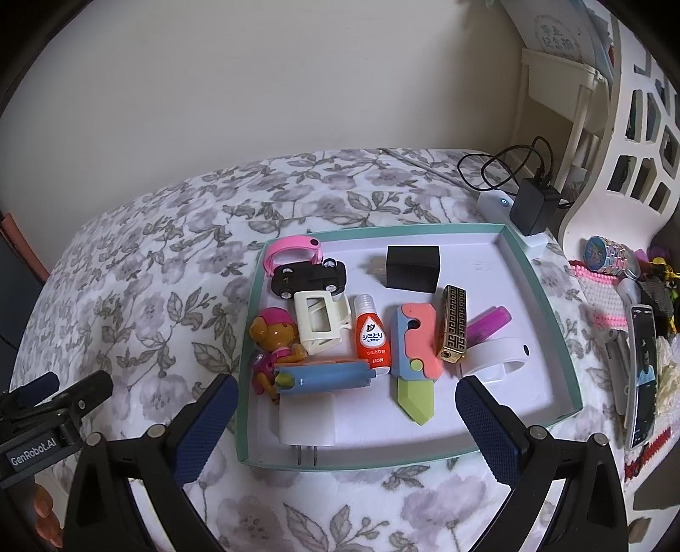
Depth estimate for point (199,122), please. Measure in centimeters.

41.5 cm

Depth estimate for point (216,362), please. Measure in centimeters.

24.0 cm

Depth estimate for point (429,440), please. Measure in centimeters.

18.1 cm

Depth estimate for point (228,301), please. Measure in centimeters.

28.2 cm

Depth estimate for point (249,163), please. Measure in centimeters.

48.9 cm

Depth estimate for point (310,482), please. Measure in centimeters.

17.2 cm

